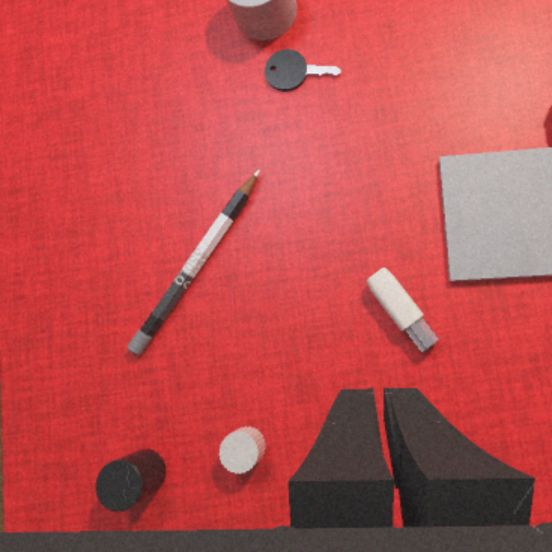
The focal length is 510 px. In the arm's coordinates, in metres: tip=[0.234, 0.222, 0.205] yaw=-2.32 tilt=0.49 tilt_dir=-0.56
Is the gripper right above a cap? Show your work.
Cap: pixel (242, 450)
Where the gripper would land: (382, 369)
Gap right in the picture ≈ -0.075 m
Gap up in the picture ≈ -0.040 m
Picture right, in the arm's axes = (cos(yaw), sin(yaw)) = (cos(-2.32), sin(-2.32)) = (-0.681, -0.732)
Picture up, in the arm's axes = (-sin(yaw), cos(yaw)) = (0.732, -0.681)
Move = gap right * picture right + gap up * picture up = -0.075 * (-0.681, -0.732) + (-0.040) * (0.732, -0.681) = (0.022, 0.082) m
Goal = tip + move = (0.234, 0.222) + (0.022, 0.082) = (0.256, 0.304) m
Length of the move = sqrt(0.022^2 + 0.082^2) = 0.085 m
Lined up (within 0.02 m)? 0.085 >= 0.02, so no
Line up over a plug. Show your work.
Plug: pixel (402, 309)
Where the gripper would land: (382, 369)
Gap right in the picture ≈ 0.012 m
Gap up in the picture ≈ 0.033 m
Picture right, in the arm's axes = (cos(yaw), sin(yaw)) = (cos(-2.32), sin(-2.32)) = (-0.681, -0.732)
Picture up, in the arm's axes = (-sin(yaw), cos(yaw)) = (0.732, -0.681)
Move = gap right * picture right + gap up * picture up = 0.012 * (-0.681, -0.732) + 0.033 * (0.732, -0.681) = (0.016, -0.031) m
Goal = tip + move = (0.234, 0.222) + (0.016, -0.031) = (0.250, 0.191) m
Length of the move = sqrt(0.016^2 + (-0.031)^2) = 0.035 m
Already lined up (within 0.02 m)? 0.035 >= 0.02, so no
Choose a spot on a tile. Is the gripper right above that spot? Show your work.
Tile: pixel (512, 214)
Where the gripper would land: (382, 369)
Gap right in the picture ≈ 0.075 m
Gap up in the picture ≈ 0.084 m
Picture right, in the arm's axes = (cos(yaw), sin(yaw)) = (cos(-2.32), sin(-2.32)) = (-0.681, -0.732)
Picture up, in the arm's axes = (-sin(yaw), cos(yaw)) = (0.732, -0.681)
Move = gap right * picture right + gap up * picture up = 0.075 * (-0.681, -0.732) + 0.084 * (0.732, -0.681) = (0.010, -0.112) m
Goal = tip + move = (0.234, 0.222) + (0.010, -0.112) = (0.244, 0.110) m
Length of the move = sqrt(0.010^2 + (-0.112)^2) = 0.112 m
Lined up (within 0.02 m)? 0.112 >= 0.02, so no
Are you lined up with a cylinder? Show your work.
Cylinder: pixel (130, 479)
Where the gripper would land: (382, 369)
Gap right in the picture ≈ -0.131 m
Gap up in the picture ≈ -0.052 m
Picture right, in the arm's axes = (cos(yaw), sin(yaw)) = (cos(-2.32), sin(-2.32)) = (-0.681, -0.732)
Picture up, in the arm's axes = (-sin(yaw), cos(yaw)) = (0.732, -0.681)
Move = gap right * picture right + gap up * picture up = -0.131 * (-0.681, -0.732) + (-0.052) * (0.732, -0.681) = (0.051, 0.131) m
Goal = tip + move = (0.234, 0.222) + (0.051, 0.131) = (0.285, 0.353) m
Length of the move = sqrt(0.051^2 + 0.131^2) = 0.141 m
Lined up (within 0.02 m)? 0.141 >= 0.02, so no
